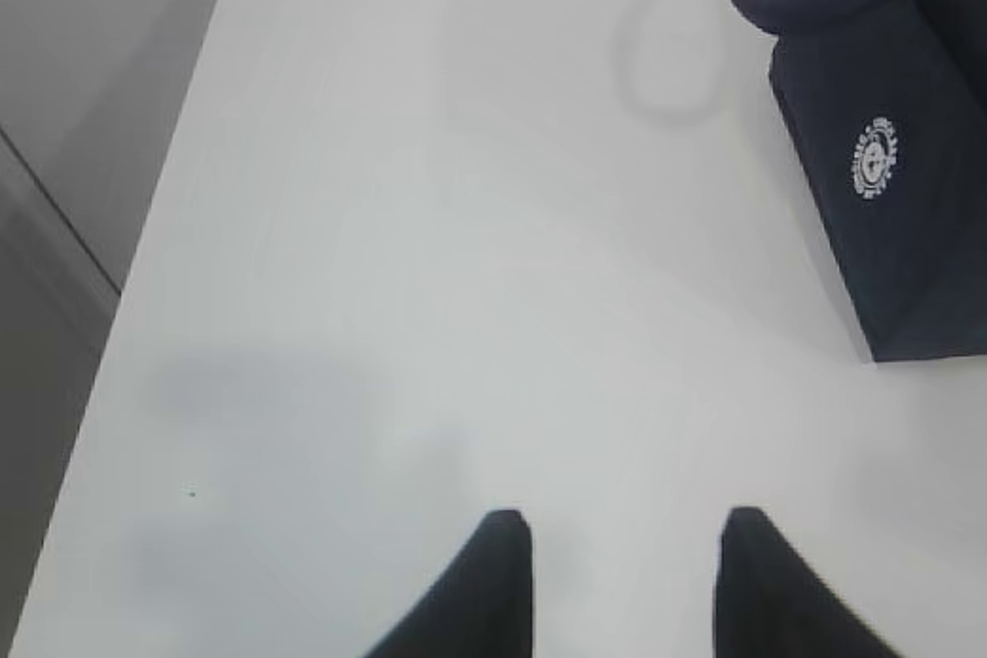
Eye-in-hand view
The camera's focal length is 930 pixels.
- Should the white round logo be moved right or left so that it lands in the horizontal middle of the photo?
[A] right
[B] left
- [B] left
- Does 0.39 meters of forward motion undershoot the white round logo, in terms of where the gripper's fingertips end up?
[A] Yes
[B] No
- [B] No
